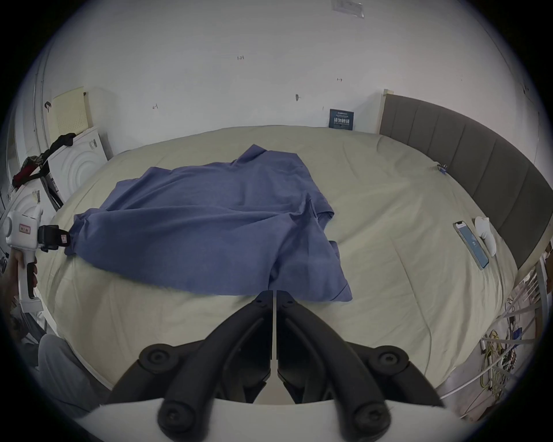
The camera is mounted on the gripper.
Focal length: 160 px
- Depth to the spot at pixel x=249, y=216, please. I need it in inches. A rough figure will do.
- 9 inches
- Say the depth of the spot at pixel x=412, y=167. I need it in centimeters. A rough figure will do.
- 42 centimeters
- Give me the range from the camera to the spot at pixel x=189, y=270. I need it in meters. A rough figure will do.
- 0.18 meters
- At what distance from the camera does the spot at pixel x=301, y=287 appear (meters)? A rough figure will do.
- 0.17 meters
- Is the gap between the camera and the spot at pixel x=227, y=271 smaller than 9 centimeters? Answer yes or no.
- no
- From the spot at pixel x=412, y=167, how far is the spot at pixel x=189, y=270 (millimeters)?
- 682 millimeters
